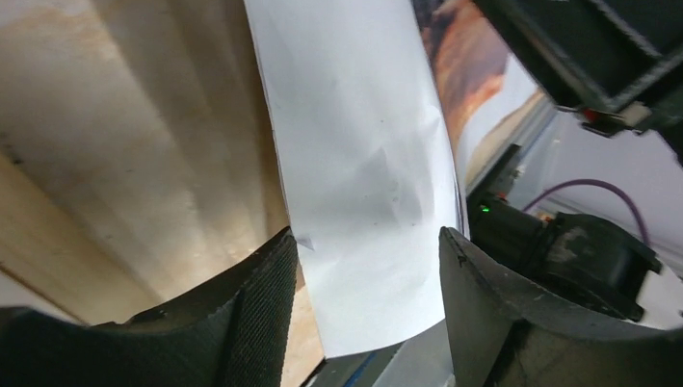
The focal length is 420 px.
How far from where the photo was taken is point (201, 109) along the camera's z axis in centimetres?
13.3

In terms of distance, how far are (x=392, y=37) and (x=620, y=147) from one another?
58.4 centimetres

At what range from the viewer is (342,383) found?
335mm

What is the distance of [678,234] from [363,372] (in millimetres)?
569

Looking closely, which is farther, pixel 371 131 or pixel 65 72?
pixel 371 131

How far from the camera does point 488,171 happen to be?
1.356 feet

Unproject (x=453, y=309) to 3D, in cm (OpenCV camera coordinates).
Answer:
(3.2, 3.4, 11.9)

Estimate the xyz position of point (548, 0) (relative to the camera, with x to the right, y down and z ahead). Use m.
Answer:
(0.083, -0.077, 0.158)

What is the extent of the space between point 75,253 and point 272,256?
57 millimetres

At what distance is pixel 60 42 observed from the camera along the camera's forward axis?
9.7cm

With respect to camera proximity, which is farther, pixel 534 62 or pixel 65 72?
pixel 534 62

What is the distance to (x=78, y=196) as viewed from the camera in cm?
11.6

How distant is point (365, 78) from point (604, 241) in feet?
0.928

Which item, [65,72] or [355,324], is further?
[355,324]

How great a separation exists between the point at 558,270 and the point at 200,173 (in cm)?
29.6

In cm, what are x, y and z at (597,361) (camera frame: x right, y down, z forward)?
(3.0, 1.9, 4.6)

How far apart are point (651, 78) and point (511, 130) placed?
0.915ft

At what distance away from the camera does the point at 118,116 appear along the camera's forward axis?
114 millimetres

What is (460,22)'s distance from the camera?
0.760 ft

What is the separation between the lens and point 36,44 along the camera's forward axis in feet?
0.309

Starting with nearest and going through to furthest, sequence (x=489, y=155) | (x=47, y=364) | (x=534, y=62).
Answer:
(x=47, y=364), (x=534, y=62), (x=489, y=155)

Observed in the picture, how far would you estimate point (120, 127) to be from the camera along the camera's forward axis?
0.116 meters

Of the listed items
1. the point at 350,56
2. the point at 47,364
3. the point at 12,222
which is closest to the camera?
the point at 47,364
